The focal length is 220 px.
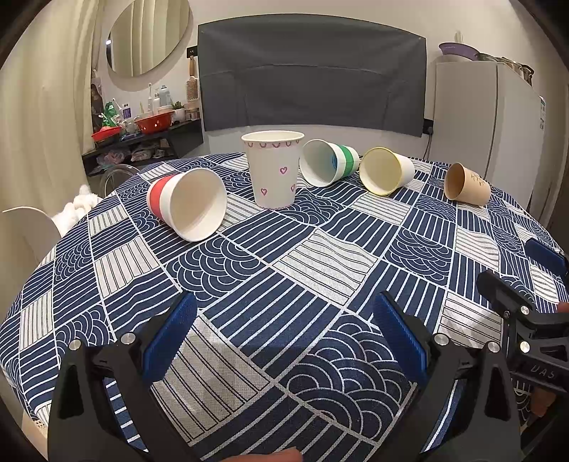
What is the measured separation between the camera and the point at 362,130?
0.95m

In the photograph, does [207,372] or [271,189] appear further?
[271,189]

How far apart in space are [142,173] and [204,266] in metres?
0.41

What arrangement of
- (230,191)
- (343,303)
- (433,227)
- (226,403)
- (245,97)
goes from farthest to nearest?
(245,97) → (230,191) → (433,227) → (343,303) → (226,403)

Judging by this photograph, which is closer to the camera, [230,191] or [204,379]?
[204,379]

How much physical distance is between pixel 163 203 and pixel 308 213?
16.1 cm

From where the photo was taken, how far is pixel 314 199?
0.29 metres

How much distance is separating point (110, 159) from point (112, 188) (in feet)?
0.56

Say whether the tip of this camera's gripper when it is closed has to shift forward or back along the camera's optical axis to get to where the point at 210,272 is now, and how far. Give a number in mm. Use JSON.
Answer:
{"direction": "forward", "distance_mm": 51}

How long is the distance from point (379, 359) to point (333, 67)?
108.4 cm

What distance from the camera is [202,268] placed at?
186 millimetres

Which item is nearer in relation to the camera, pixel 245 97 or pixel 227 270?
pixel 227 270

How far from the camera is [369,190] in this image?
31.9 cm

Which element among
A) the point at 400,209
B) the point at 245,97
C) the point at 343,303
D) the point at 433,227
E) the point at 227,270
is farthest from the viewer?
the point at 245,97

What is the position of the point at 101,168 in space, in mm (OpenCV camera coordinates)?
(-933, -323, 795)

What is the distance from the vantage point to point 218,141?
40.05 inches

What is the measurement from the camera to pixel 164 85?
0.81 metres

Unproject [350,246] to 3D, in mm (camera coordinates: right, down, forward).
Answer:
(66, 14, 209)

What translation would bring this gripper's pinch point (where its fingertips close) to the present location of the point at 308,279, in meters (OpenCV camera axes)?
(0.020, 0.004, 0.045)

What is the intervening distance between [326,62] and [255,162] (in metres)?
0.91

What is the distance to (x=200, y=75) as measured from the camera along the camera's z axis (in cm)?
80.8

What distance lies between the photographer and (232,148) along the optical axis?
103.6 centimetres

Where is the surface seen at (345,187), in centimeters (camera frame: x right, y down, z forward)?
(9.6, -6.8, 32.4)

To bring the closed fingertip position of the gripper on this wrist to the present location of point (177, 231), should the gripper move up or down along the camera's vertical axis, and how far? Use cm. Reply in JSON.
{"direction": "up", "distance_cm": 3.5}

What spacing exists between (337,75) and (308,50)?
0.584 ft

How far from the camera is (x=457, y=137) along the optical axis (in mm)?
718

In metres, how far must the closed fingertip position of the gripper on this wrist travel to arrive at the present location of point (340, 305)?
0.05
